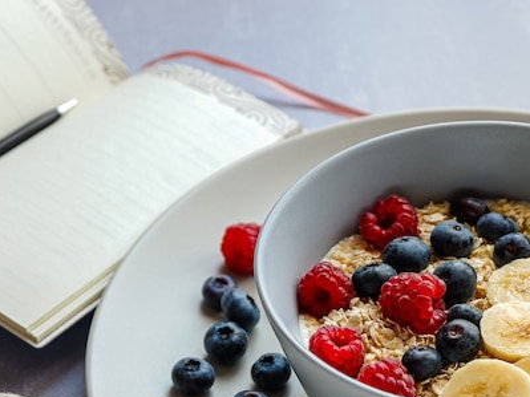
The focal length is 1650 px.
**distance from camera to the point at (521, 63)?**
approx. 73.6 centimetres

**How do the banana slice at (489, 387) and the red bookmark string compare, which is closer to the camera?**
the banana slice

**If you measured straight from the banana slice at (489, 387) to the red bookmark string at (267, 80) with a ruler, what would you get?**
approx. 27.7 centimetres

